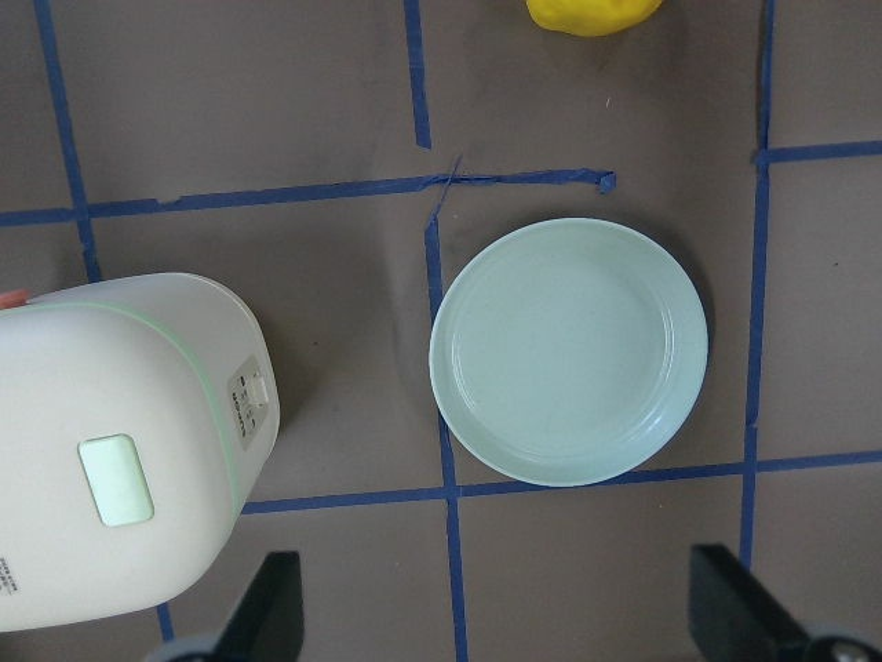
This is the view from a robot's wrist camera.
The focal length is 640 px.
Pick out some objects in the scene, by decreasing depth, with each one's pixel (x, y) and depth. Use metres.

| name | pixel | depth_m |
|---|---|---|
| light green plate | [568, 350] | 0.473 |
| white rice cooker | [139, 415] | 0.295 |

